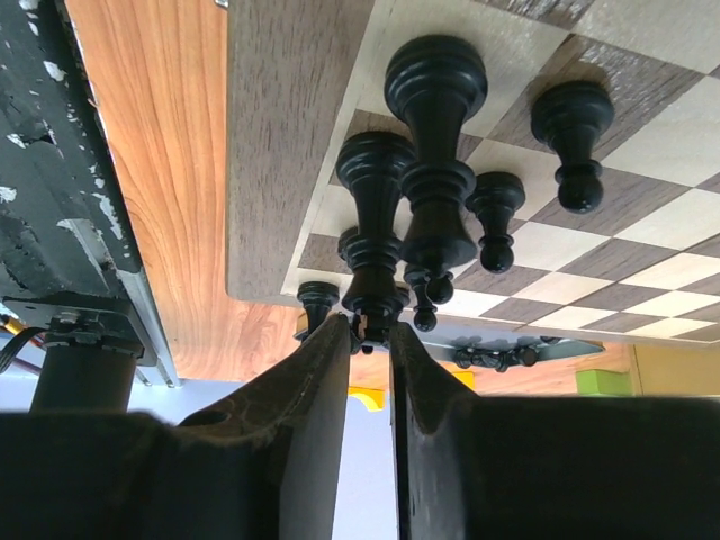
Taking depth into account, the spot at x=516, y=224 and the spot at x=599, y=234 are 27mm apart.
In this image, the depth of the spot at x=321, y=89 is roughly 96mm.
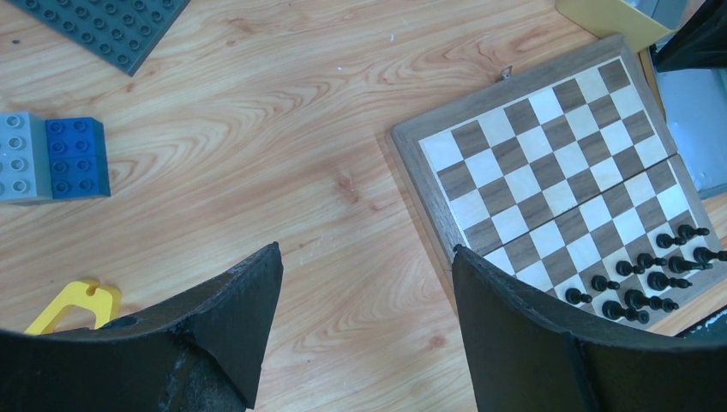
Taking depth into account, the spot at x=529, y=36 and the spot at x=137, y=324 are 451mm apart.
In this image, the depth of the spot at x=529, y=36 is roughly 403mm.
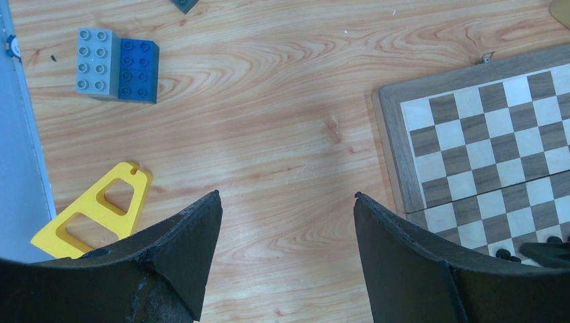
Taking depth into account, the spot at x=362, y=209 and the spot at x=84, y=260 are 104mm apart.
In this image, the depth of the spot at x=62, y=71 is roughly 316mm.
